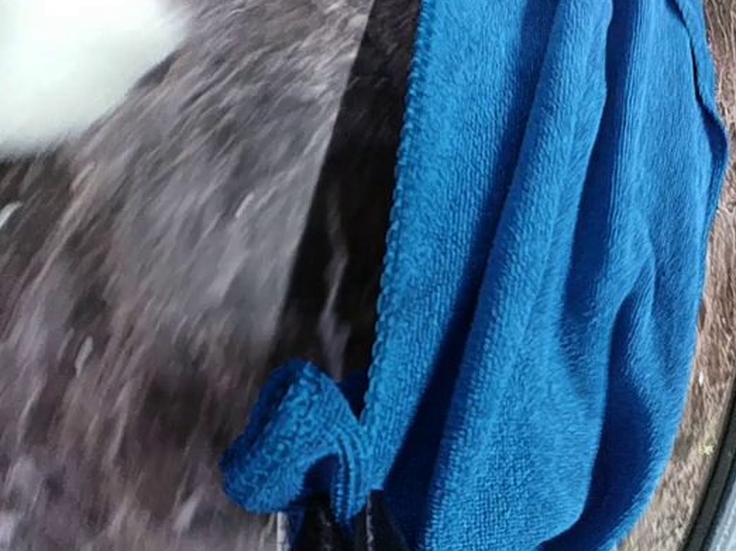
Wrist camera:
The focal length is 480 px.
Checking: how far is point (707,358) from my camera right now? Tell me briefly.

Looks like 0.195 m.

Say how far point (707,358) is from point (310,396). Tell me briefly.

My estimate is 0.207 m.

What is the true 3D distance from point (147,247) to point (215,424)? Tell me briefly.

Around 0.044 m.

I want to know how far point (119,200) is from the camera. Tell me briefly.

Around 0.095 m.

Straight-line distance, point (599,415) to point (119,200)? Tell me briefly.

About 0.148 m apart.

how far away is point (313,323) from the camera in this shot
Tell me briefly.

Maybe 0.115 m.

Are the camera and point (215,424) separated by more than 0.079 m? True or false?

True

